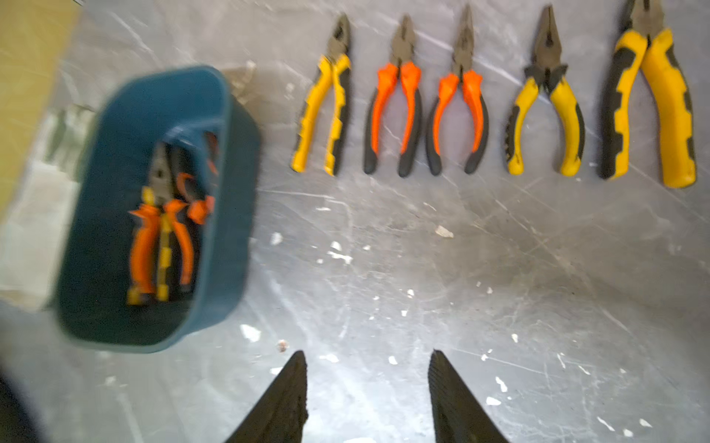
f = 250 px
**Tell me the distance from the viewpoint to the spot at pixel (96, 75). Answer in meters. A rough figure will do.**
0.39 metres.

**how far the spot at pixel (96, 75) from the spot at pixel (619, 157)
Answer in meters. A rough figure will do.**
0.66 metres.

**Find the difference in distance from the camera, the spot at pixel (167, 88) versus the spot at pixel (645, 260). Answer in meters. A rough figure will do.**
0.08 metres.

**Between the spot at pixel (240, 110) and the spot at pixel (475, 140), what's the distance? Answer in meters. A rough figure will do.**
0.22 metres.

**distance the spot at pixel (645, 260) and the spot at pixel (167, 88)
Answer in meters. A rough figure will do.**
0.46 metres.

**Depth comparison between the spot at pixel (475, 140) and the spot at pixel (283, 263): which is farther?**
The spot at pixel (283, 263).

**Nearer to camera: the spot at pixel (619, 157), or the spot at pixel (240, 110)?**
The spot at pixel (619, 157).

